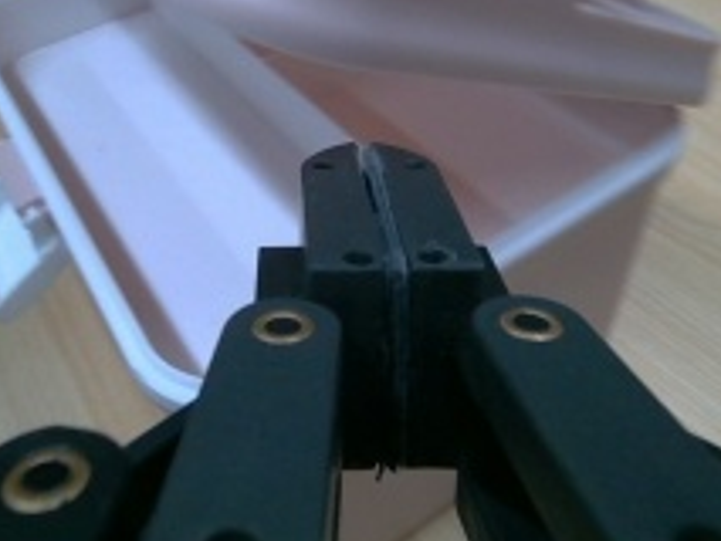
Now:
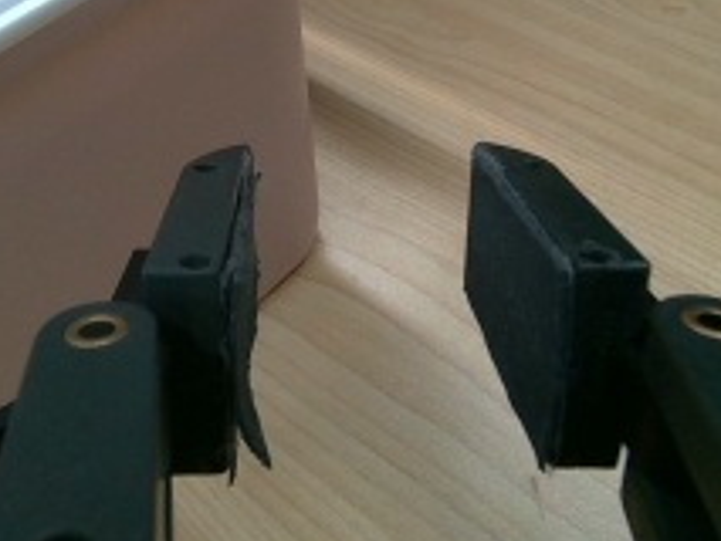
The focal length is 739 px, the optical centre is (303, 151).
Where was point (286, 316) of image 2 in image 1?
hidden
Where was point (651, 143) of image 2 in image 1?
out of view
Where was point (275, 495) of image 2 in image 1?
out of view
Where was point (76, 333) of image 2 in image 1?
on the gripper
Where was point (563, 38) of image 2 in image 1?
out of view
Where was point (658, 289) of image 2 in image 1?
out of view
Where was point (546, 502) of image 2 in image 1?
out of view
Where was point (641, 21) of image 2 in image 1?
out of view
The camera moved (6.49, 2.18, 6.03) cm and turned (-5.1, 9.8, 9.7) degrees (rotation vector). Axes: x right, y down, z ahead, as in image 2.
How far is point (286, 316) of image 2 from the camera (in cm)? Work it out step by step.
Same point in image 1: hidden, so can't triangulate
Estimated depth ≈ 22.1 cm
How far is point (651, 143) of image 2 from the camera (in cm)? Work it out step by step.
Same point in image 1: out of view, so can't triangulate
Estimated depth ≈ 25.0 cm
